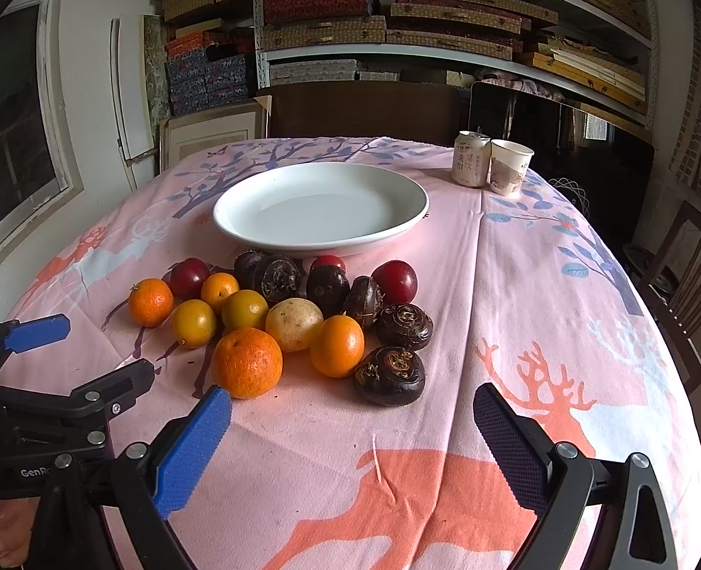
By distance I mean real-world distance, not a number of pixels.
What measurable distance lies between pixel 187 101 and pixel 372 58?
99.2 centimetres

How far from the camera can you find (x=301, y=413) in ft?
0.567

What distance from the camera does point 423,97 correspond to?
1.050 meters

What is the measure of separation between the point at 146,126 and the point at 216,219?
1.494m

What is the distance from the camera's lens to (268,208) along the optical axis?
1.273 feet

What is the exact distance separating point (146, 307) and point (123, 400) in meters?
0.142

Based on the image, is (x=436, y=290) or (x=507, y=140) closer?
(x=436, y=290)

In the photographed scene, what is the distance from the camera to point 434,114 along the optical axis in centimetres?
107.7

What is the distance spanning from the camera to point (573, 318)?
0.225 m

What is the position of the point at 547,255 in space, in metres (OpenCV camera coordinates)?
(0.228, -0.037, 0.298)

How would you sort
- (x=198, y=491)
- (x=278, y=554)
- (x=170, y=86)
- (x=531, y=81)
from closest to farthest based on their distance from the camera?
(x=278, y=554) < (x=198, y=491) < (x=531, y=81) < (x=170, y=86)

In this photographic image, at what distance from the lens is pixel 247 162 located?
0.572 metres

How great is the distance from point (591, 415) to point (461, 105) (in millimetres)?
1238

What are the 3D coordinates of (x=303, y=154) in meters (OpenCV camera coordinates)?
(-0.098, -0.276, 0.594)

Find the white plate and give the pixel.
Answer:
(401, 222)

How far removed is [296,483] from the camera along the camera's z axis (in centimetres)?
13.6

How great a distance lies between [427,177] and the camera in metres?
0.489
